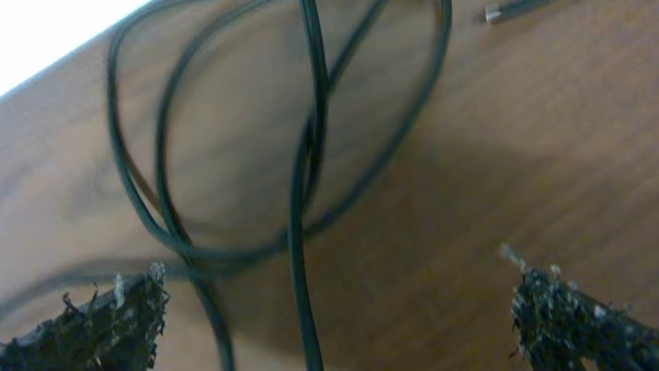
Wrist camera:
**Question:** I'm trying to figure out if the spot at pixel 588,211 or the spot at pixel 87,160 is closer to the camera. Which?
[A] the spot at pixel 588,211
[B] the spot at pixel 87,160
**Answer:** [A]

**Question:** distance the spot at pixel 112,171 and the spot at pixel 299,292
[A] 209 mm
[B] 121 mm
**Answer:** [B]

**Question:** Let me know whether the spot at pixel 459,202 is farther from the camera than 70 mm.
[A] Yes
[B] No
**Answer:** [A]

